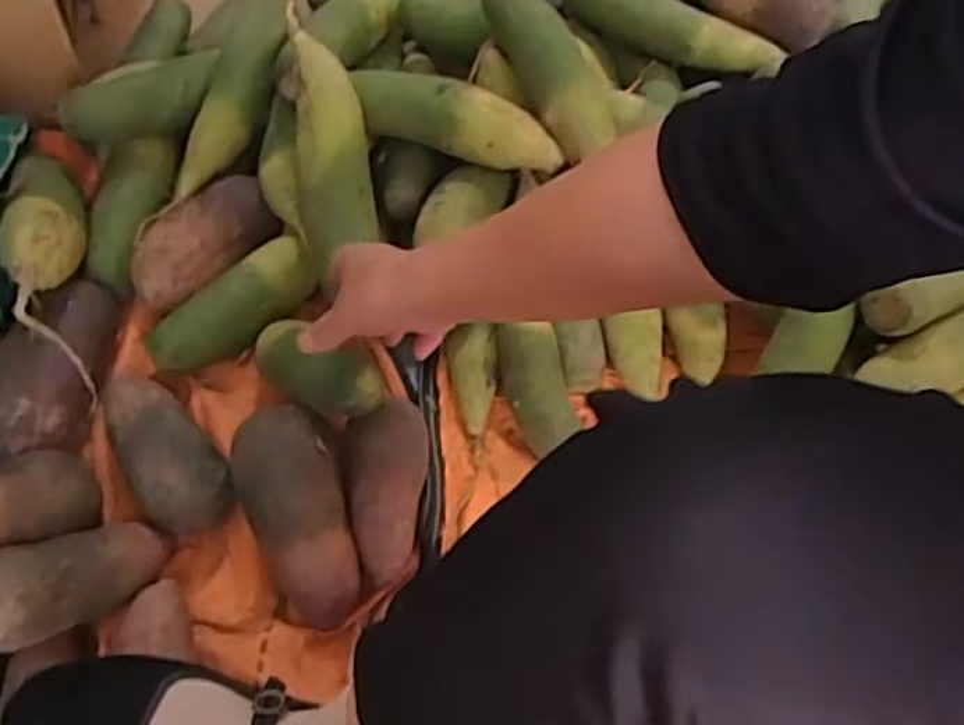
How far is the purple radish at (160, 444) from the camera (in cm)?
65.8
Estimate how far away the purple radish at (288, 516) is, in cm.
62.8
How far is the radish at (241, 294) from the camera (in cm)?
71.8
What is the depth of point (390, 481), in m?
0.617
